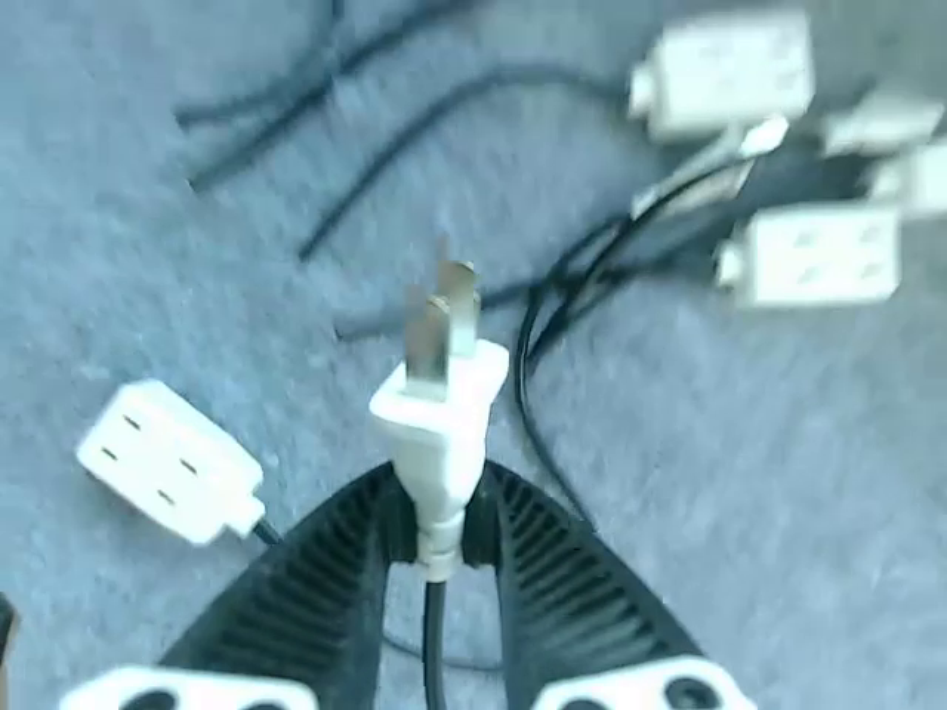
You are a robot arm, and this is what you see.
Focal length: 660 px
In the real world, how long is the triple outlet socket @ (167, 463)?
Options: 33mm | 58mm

58mm

